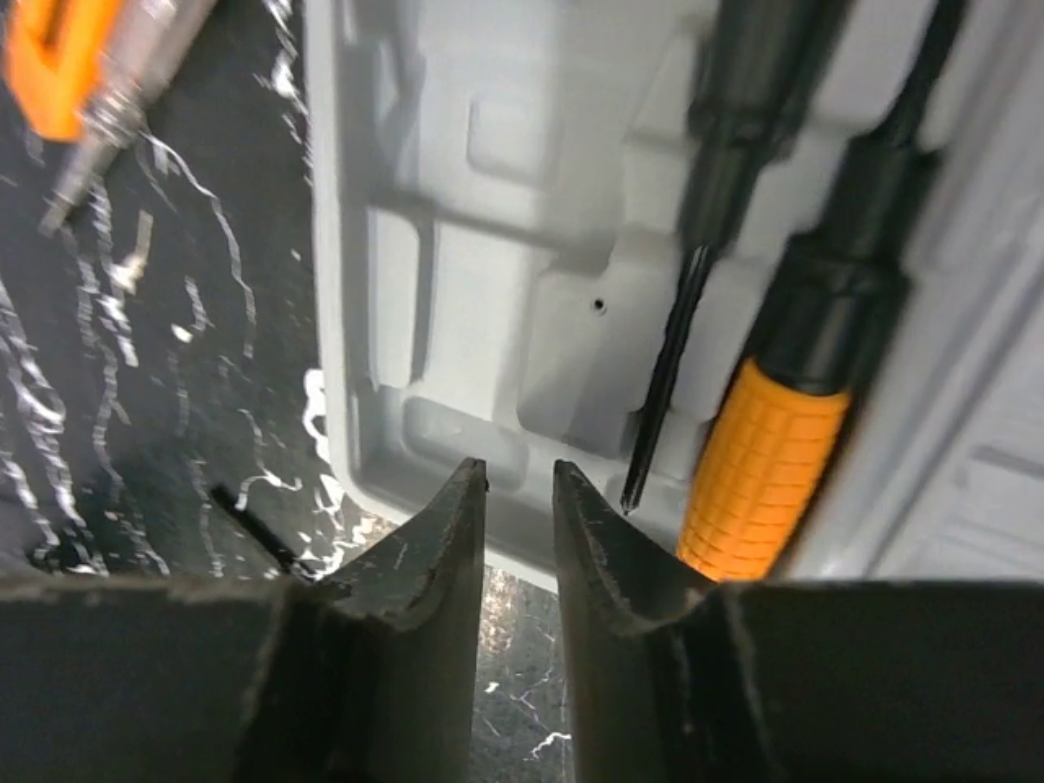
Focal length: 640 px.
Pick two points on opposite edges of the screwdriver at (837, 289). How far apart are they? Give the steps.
Physical size: about 1.8 cm
Endpoints: (780, 264), (882, 309)
Apparent size = sqrt((882 - 780)^2 + (309 - 264)^2) = 111 px
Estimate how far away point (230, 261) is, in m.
0.186
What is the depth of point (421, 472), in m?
0.177
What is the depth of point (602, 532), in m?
0.099
